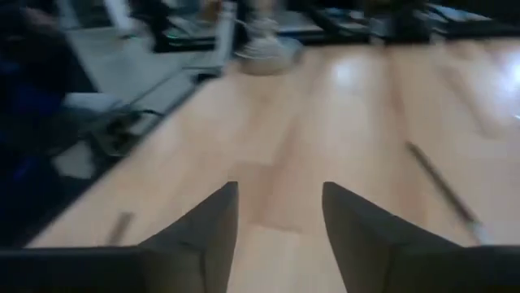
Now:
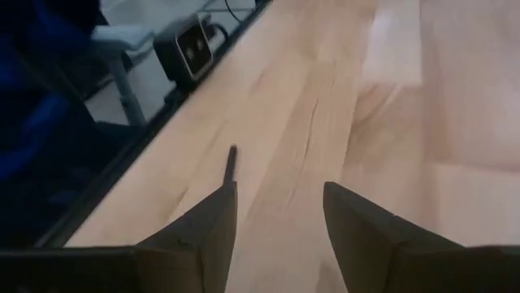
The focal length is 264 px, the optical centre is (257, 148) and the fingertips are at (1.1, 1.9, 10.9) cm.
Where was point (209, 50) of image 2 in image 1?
[129, 133]
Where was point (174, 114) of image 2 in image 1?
[96, 182]
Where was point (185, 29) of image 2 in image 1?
[111, 122]
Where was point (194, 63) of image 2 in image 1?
[116, 144]
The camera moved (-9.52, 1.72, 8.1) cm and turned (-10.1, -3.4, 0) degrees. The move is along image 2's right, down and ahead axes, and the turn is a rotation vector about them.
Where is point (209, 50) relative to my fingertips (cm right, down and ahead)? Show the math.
In image 1: (129, 133)
Lens distortion: small
Without the rotation = (129, 133) rotated by (10.1, 3.4, 0) degrees = (145, 86)
Disparity in x = 145 − 209 = -64 px
Pixels from centre = 145 − 257 = -112 px
Depth = (focal length × move right − pixels from centre × move ahead) ÷ disparity = (264 × (-9.52) − (-112) × 8.1) ÷ (-64) = (-2513.28 − (-907.2)) ÷ (-64) = -1606.08 ÷ (-64) = 25.1 cm
Right of the camera = (x − centre x) × depth ÷ focal length = (209 − 257) × 25.1 ÷ 264 = -4.6 cm
Down from the camera = (y − centre y) × depth ÷ focal length = (50 − 148) × 25.1 ÷ 264 = -9.3 cm
Offset = (right, down, depth) − fingertips = (-4.6, -9.3, 25.1) − (1.1, 1.9, 10.9) = (-5.7, -11.2, 14.2) cm
If I closed now, would that point be between the fingertips? no
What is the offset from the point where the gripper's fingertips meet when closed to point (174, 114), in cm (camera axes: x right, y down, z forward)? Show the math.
In image 1: (96, 182)
Lens distortion: small
Without the rotation = (96, 182) rotated by (10.1, 3.4, 0) degrees = (118, 135)
Disparity in x = 118 − 174 = -56 px
Pixels from centre = 118 − 257 = -139 px
Depth = (focal length × move right − pixels from centre × move ahead) ÷ disparity = (264 × (-9.52) − (-139) × 8.1) ÷ (-56) = (-2513.28 − (-1125.9)) ÷ (-56) = -1387.38 ÷ (-56) = 24.8 cm
Right of the camera = (x − centre x) × depth ÷ focal length = (174 − 257) × 24.8 ÷ 264 = -7.8 cm
Down from the camera = (y − centre y) × depth ÷ focal length = (114 − 148) × 24.8 ÷ 264 = -3.2 cm
Offset = (right, down, depth) − fingertips = (-7.8, -3.2, 24.8) − (1.1, 1.9, 10.9) = (-8.9, -5.1, 13.9) cm
If I closed now, would that point be between the fingertips? no
